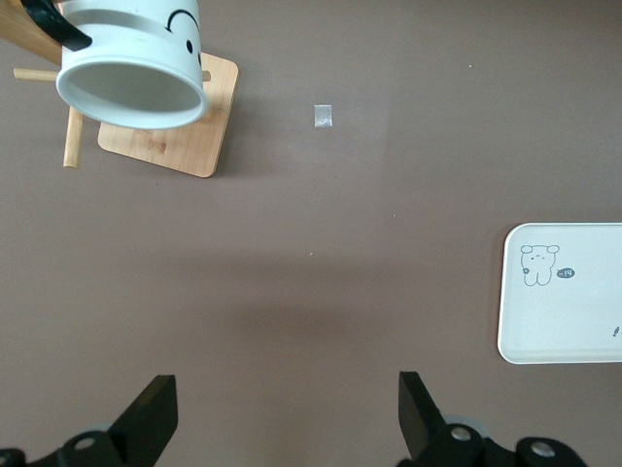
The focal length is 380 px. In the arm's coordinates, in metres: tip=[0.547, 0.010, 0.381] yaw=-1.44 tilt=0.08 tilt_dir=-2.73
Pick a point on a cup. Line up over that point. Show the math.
Cup: pixel (150, 85)
Spot straight below the gripper: (301, 237)
Error right in the image ≈ -0.111 m
Error up in the image ≈ 0.161 m
Image right, in the arm's axes = (cos(yaw), sin(yaw)) = (cos(-1.44), sin(-1.44)) = (0.130, -0.991)
Image up, in the arm's axes = (-sin(yaw), cos(yaw)) = (0.991, 0.130)
Move = error right * image right + error up * image up = -0.111 * (0.130, -0.991) + 0.161 * (0.991, 0.130) = (0.145, 0.131) m
New position = tip + move = (0.547, 0.010) + (0.145, 0.131) = (0.692, 0.141) m
Length of the move = sqrt(0.145^2 + 0.131^2) = 0.195 m
Lined up before the move (within 0.02 m)? 0.195 >= 0.02, so no
